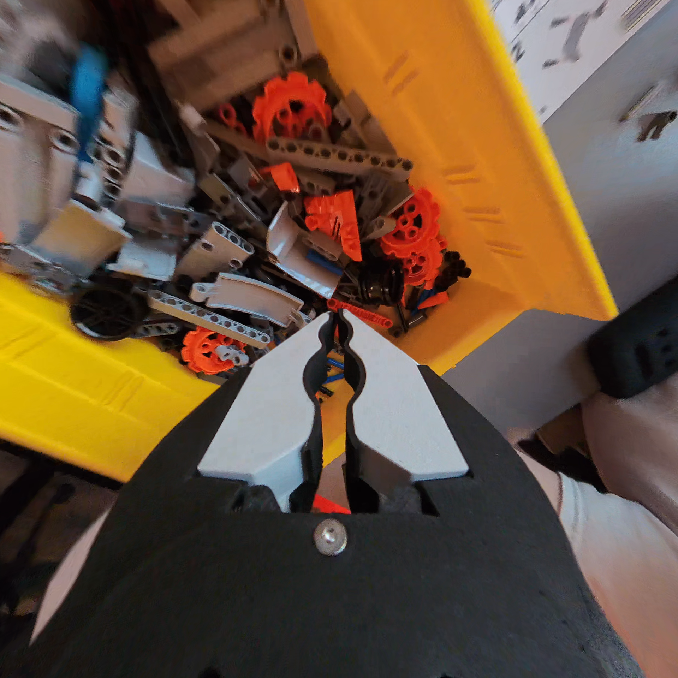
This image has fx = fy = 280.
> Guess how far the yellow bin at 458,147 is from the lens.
Measured from the camera, the yellow bin at 458,147 is 4.6 in away.
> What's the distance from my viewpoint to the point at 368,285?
The depth at the point at 368,285 is 7.0 in.
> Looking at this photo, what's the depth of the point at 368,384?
Looking through the camera, the point at 368,384 is about 3.5 in away.
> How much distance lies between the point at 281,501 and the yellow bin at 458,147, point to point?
The 3D distance between the point at 281,501 and the yellow bin at 458,147 comes to 5.7 in.
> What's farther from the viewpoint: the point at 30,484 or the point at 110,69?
Given the point at 30,484 and the point at 110,69, the farther one from the lens is the point at 30,484.
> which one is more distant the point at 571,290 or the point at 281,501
When the point at 571,290 and the point at 281,501 are compared by camera distance, the farther is the point at 571,290.
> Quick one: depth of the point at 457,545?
From where the picture was taken, the point at 457,545 is about 1.9 in away.
